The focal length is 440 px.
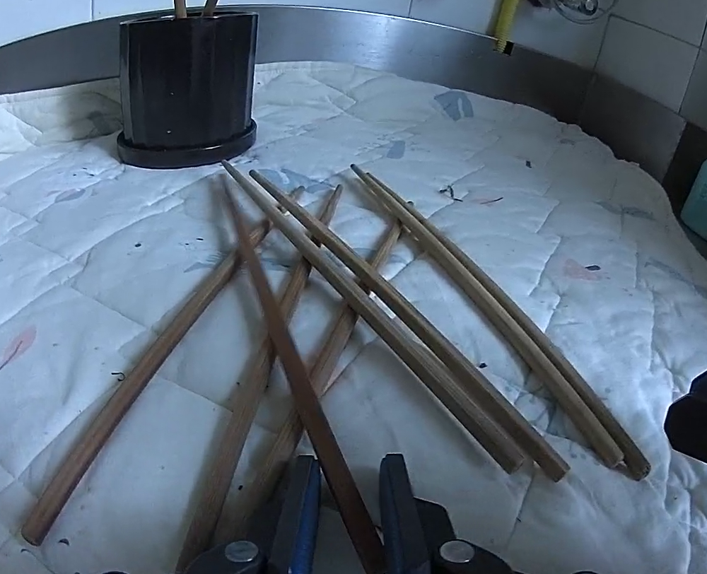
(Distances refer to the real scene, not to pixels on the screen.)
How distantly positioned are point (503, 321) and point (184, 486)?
0.14 metres

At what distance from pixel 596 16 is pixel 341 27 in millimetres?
368

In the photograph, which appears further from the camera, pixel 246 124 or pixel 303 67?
pixel 303 67

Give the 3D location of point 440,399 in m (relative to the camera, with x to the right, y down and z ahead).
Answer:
(0.031, 0.039, 0.148)

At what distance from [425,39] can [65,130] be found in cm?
37.9

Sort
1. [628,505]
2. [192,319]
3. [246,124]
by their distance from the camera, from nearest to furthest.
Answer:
[628,505] < [192,319] < [246,124]

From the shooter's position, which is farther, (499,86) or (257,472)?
(499,86)

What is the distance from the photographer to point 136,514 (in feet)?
0.33

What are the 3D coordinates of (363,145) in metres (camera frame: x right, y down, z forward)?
(0.009, -0.121, 0.356)

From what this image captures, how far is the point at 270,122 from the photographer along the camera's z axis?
0.38 metres

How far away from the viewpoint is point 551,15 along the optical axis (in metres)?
0.47

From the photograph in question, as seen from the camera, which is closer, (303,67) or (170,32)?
(170,32)

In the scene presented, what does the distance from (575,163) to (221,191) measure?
1.193 feet

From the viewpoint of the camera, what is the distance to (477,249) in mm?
243

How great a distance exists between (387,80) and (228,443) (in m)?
0.41

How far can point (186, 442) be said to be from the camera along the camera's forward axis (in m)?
0.12

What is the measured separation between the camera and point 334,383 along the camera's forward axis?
5.98 inches

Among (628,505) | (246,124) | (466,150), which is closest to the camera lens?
(628,505)

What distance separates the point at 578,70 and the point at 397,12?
283 millimetres

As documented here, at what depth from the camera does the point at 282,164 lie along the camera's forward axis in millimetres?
305

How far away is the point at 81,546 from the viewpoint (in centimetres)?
9.0

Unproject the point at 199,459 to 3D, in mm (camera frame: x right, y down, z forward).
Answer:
(-48, 52, 120)

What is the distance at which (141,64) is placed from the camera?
24.6cm
